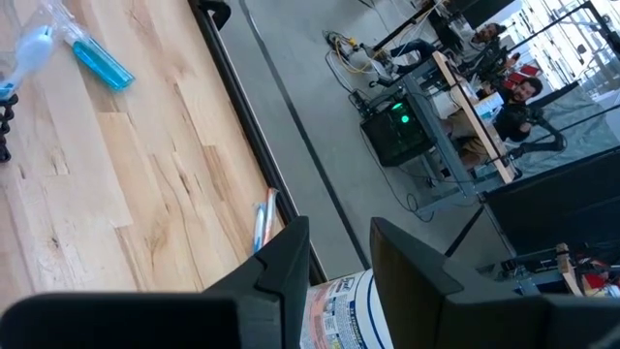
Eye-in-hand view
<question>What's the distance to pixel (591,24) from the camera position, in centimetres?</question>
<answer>Roughly 309.9 cm.</answer>
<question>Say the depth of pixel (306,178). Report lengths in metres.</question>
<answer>Roughly 2.131 m.</answer>
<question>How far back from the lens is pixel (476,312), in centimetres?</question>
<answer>Roughly 4.9 cm.</answer>
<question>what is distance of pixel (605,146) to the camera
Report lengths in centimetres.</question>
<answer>Roughly 426.7 cm.</answer>
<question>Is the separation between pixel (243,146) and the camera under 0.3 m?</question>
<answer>No.</answer>
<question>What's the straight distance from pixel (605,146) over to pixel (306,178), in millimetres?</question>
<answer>Roughly 4619 mm.</answer>
